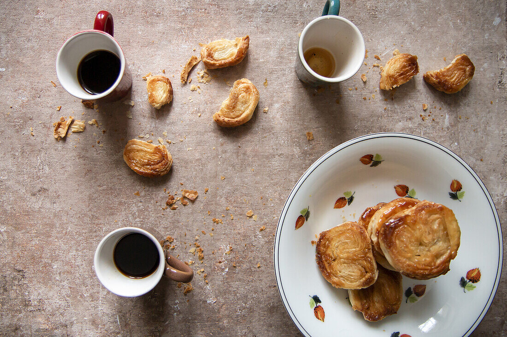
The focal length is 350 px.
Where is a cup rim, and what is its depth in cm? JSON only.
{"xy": [156, 273], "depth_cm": 33.1}
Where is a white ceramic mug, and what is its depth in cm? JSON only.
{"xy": [131, 282], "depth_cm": 33.6}
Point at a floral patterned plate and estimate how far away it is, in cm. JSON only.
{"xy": [369, 187], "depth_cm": 35.7}
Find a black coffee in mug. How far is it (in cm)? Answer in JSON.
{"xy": [136, 256], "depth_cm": 34.1}
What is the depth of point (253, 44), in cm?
38.6
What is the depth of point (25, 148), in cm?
38.7
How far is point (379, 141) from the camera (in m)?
0.331
